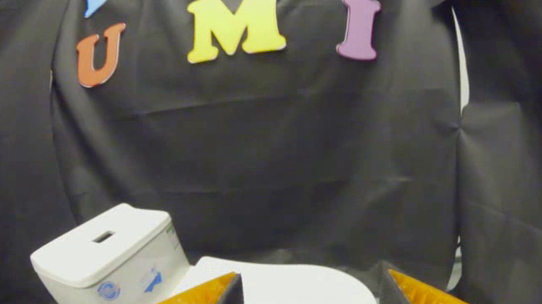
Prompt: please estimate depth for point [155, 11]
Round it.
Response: About 99 cm

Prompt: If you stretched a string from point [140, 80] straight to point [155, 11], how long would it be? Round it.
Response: About 38 cm

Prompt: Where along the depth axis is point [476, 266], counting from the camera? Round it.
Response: About 60 cm

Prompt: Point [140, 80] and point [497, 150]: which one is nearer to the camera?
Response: Point [497, 150]

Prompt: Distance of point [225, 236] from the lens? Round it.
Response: About 121 cm

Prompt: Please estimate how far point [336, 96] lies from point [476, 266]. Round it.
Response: About 87 cm

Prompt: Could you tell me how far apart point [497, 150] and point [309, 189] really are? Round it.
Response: About 74 cm

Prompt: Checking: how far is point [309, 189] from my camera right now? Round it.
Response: About 110 cm

